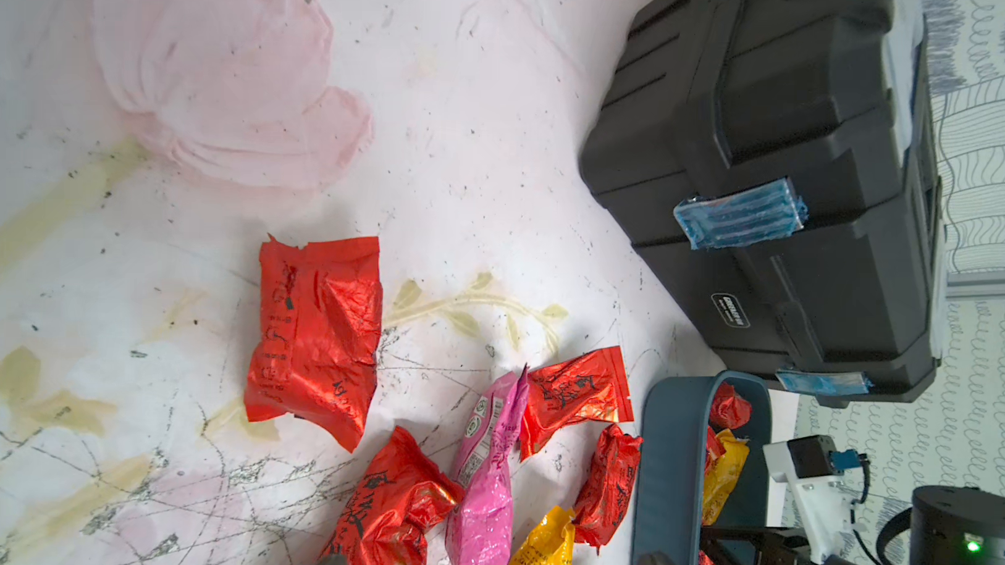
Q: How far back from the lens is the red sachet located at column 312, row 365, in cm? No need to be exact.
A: 18 cm
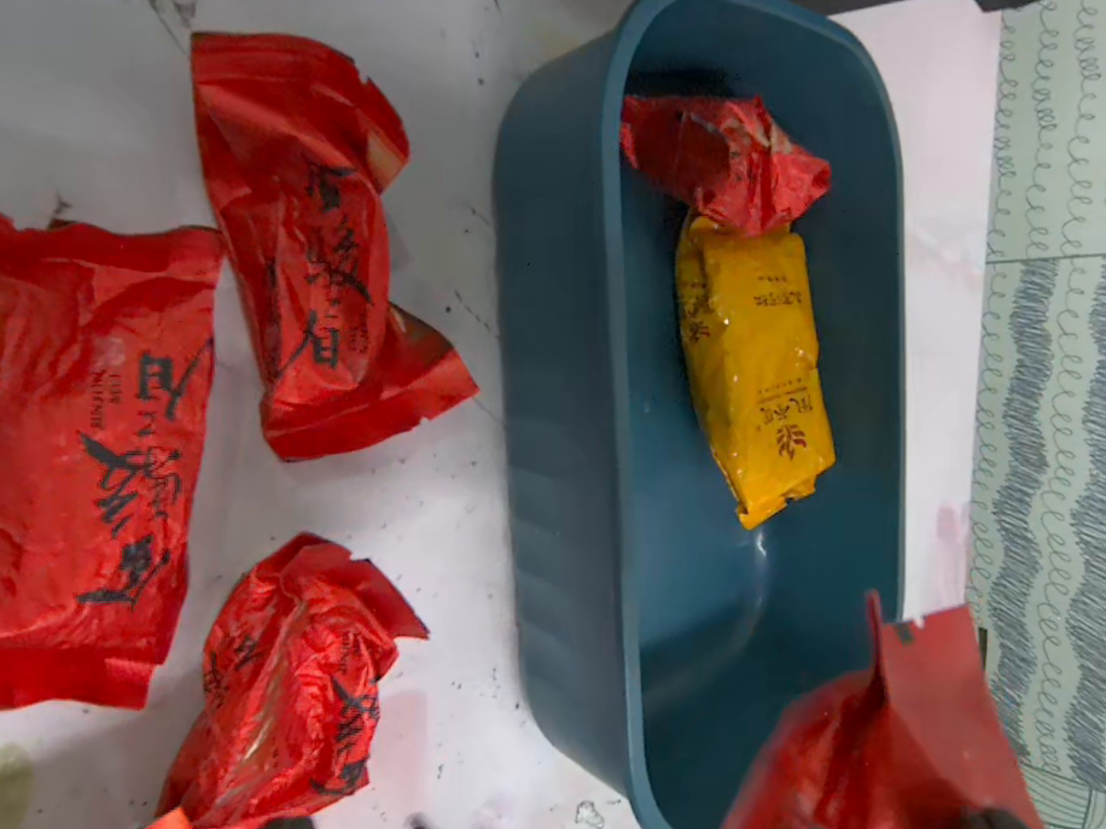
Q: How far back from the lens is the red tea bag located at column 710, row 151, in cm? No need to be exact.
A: 26 cm
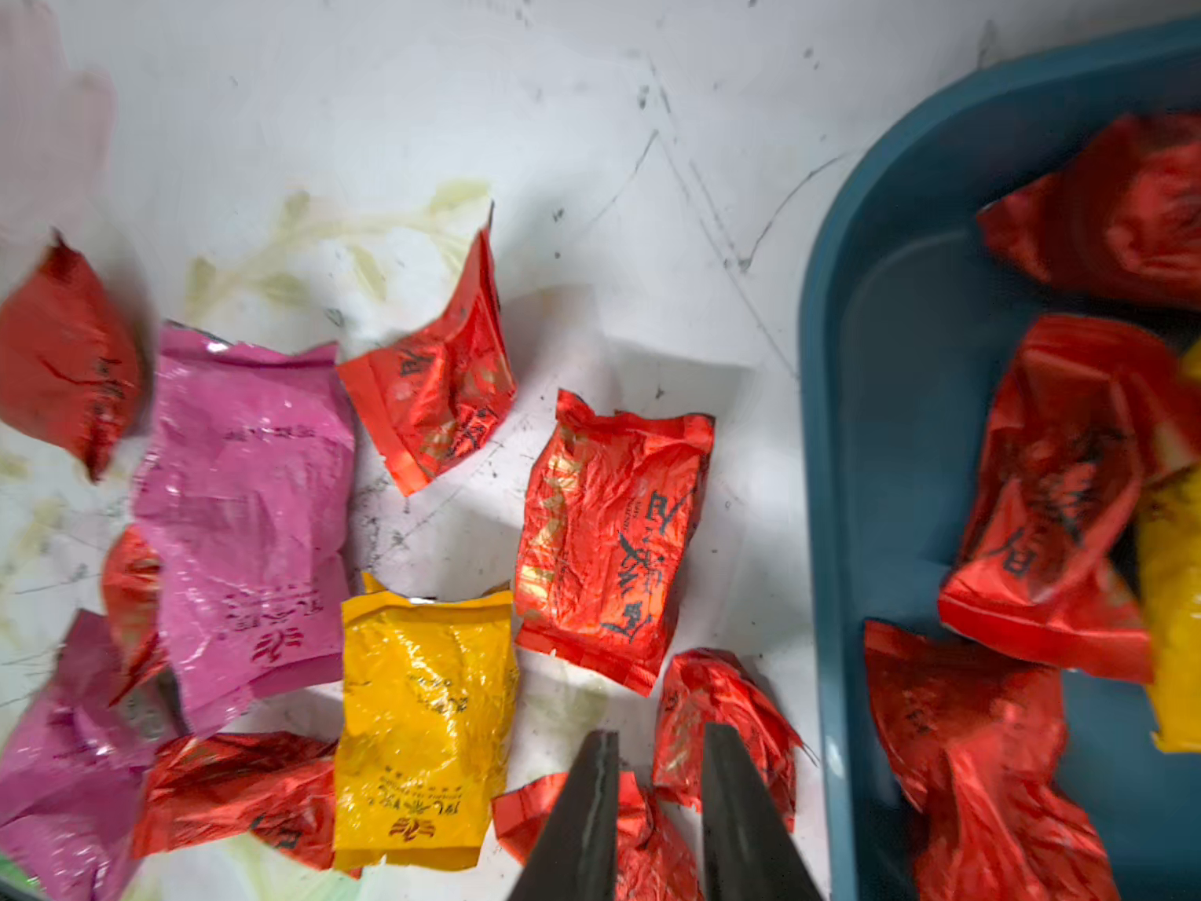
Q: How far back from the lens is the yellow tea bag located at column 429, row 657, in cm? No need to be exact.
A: 18 cm
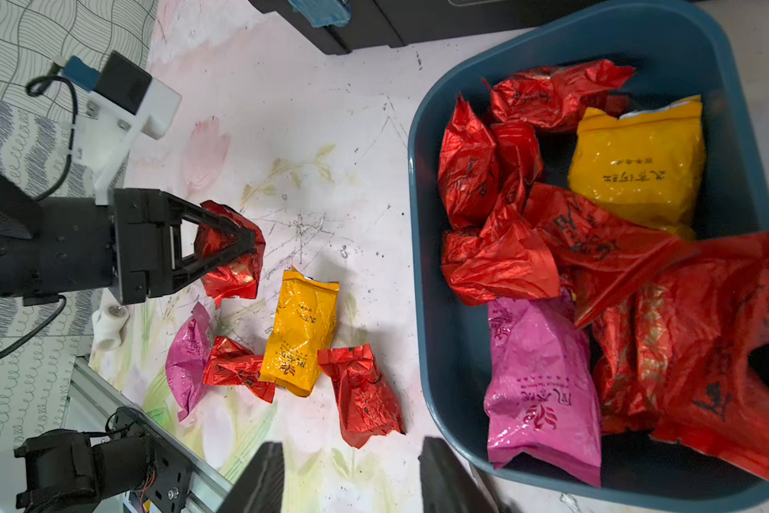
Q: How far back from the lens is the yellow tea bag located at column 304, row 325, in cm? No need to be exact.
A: 32 cm
